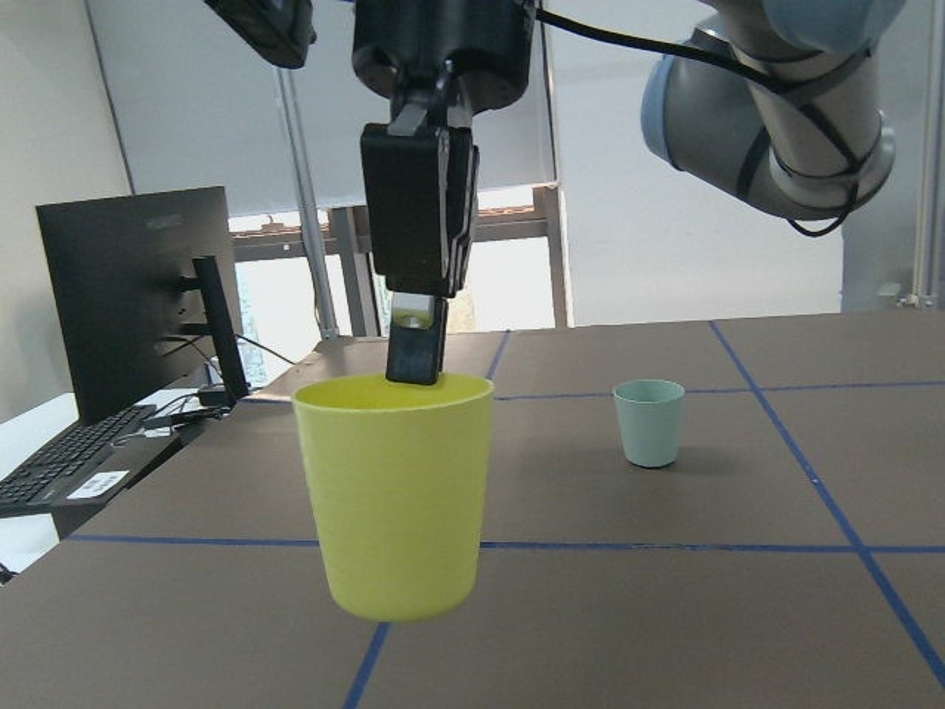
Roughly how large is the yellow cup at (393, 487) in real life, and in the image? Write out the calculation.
Actual size ≈ 10.8 cm
Edge pixels: (393, 383), (393, 619)
Apparent size = 619 − 383 = 236 px
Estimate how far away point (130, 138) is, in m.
2.678
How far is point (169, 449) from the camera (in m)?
1.053
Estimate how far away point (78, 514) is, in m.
0.892
